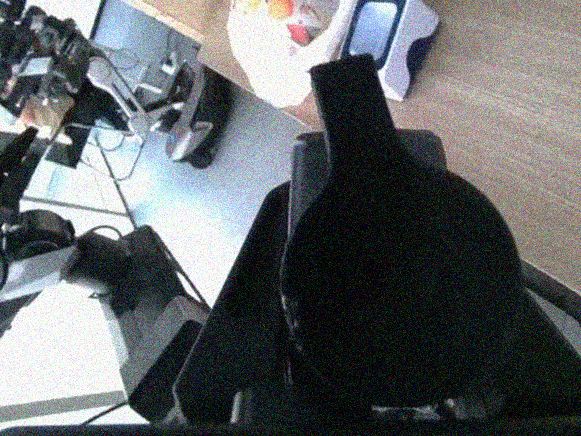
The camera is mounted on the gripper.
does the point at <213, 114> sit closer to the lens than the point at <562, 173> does No.
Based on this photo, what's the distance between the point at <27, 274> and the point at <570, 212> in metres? Approx. 0.584 m.
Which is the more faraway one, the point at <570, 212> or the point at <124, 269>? The point at <124, 269>.
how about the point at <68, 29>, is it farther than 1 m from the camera Yes.
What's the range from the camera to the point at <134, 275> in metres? Approx. 0.576 m.
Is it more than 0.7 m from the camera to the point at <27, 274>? No.
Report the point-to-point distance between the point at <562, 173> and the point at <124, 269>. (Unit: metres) Approx. 0.543 m.
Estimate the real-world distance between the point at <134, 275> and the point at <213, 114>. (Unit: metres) Approx. 1.662 m.
